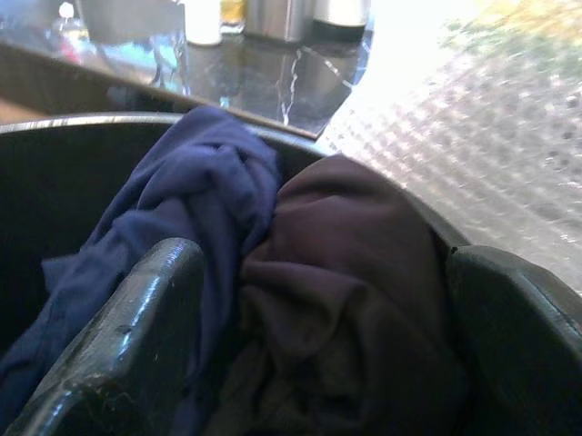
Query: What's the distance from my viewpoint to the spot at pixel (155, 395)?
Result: It's 0.067 meters away.
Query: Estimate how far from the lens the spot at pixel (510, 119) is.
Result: About 0.150 meters from the camera.
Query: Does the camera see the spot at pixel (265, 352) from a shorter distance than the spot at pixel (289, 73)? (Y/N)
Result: Y
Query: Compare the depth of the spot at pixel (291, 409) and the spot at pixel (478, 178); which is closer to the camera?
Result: That would be the spot at pixel (291, 409).
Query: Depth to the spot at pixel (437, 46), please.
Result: 0.162 meters or so.
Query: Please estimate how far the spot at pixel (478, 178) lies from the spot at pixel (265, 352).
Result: roughly 0.117 meters
